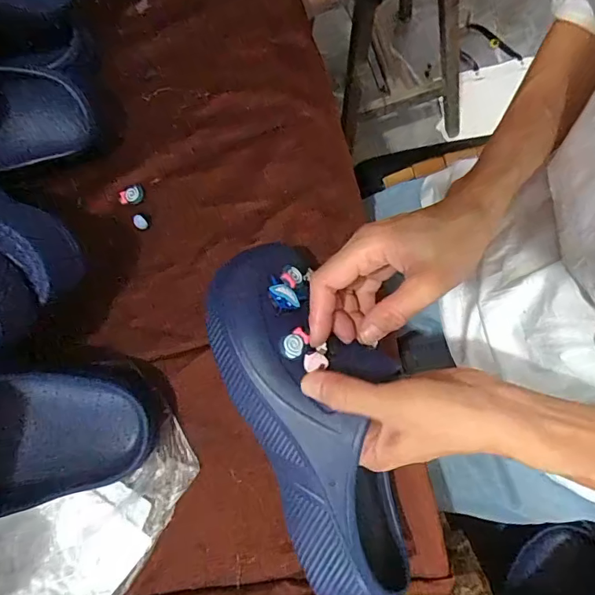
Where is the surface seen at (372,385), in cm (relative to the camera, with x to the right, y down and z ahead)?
(4.3, 5.1, 26.2)

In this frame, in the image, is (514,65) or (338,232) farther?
(514,65)

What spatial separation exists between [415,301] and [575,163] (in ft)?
0.484

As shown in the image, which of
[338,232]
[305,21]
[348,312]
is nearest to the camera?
[348,312]

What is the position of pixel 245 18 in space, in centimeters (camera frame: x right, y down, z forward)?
(-5.7, -30.2, 49.0)

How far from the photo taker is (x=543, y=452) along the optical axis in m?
0.246

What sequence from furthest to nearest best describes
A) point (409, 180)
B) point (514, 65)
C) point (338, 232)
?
point (514, 65) > point (409, 180) > point (338, 232)

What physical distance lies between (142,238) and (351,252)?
25.3 cm

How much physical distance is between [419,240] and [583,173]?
124 millimetres

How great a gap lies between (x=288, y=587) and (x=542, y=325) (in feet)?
0.962

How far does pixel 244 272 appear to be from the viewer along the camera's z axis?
1.130 feet

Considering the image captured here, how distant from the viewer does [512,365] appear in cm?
40.7

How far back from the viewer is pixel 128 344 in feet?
1.394

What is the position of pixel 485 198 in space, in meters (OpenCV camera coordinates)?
(0.118, -0.062, 0.282)

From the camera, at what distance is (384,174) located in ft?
2.051

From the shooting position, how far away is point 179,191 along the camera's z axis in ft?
1.475

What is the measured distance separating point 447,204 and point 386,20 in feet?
3.607

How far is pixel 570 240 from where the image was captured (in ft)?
1.078

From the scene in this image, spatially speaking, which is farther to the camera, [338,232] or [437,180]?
[437,180]

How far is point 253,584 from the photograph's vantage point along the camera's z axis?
36.4cm

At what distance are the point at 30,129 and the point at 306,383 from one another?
0.384 metres

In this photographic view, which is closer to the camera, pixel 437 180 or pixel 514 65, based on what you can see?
pixel 437 180

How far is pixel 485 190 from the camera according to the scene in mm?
285
